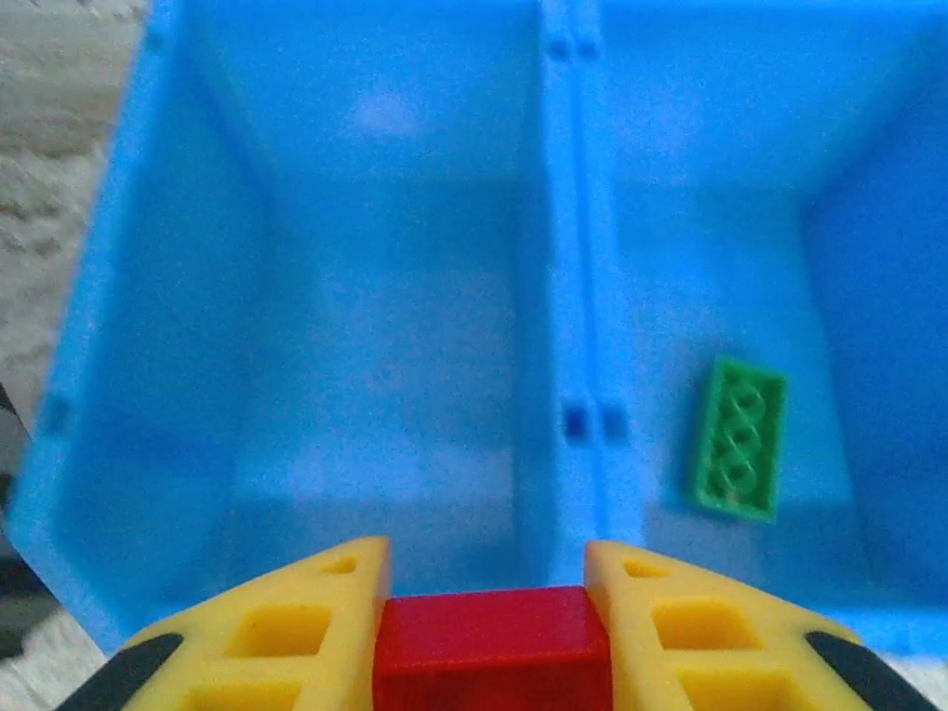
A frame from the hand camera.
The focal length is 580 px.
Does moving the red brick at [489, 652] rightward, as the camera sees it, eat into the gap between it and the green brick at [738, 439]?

yes

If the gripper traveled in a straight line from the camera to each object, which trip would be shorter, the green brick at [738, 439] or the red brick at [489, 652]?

the red brick

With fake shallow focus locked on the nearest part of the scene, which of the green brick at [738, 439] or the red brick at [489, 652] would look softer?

the green brick

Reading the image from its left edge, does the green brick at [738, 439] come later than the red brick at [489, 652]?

yes

